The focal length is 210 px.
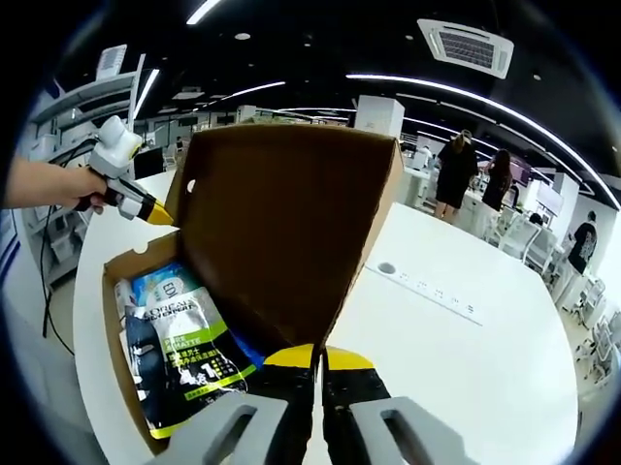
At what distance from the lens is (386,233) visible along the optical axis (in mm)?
586

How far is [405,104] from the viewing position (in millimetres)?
4381

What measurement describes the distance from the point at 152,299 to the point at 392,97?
627.6 cm

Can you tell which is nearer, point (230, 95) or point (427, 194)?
point (427, 194)

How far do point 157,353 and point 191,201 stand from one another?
0.205m

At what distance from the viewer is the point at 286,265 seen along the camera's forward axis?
0.149 metres

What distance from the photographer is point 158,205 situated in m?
0.236

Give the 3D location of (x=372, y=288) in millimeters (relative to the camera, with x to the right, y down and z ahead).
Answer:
(101, 72, 369)

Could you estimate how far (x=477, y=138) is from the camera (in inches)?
156.34

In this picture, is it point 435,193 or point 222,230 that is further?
point 435,193

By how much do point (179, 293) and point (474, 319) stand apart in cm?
52.6

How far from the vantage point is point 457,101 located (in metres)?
2.992

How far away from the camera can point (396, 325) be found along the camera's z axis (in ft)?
0.969

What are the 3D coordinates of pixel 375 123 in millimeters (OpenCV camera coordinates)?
(1524, -3386, 4597)

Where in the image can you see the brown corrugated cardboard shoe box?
(121, 320)

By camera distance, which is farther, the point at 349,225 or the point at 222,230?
the point at 222,230

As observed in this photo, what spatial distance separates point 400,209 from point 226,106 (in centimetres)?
700.7

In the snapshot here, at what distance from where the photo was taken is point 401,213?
788mm
